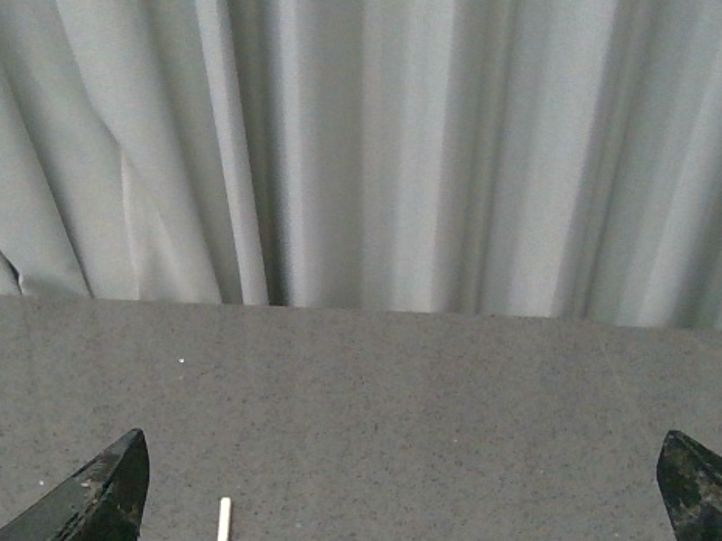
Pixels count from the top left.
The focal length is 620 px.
From where the picture was taken, pixel <632, 122> is about 24.7 in away.
Weighing pixel <596, 524> against pixel <369, 73> for camera distance, the nearer is pixel <596, 524>.
Measured from the camera, pixel <27, 426> is 20.0 in away.
Pixel <596, 524> lies at a distance from pixel <333, 394> of about 9.4 in.
The camera is separated from pixel <262, 520> by 16.9 in.
The estimated depth of pixel <691, 509> from the camera is 3.6 in.
distance from pixel <27, 426> to pixel <262, 520> is roughly 9.2 in
Pixel <333, 394> is at a depth of 21.9 in.
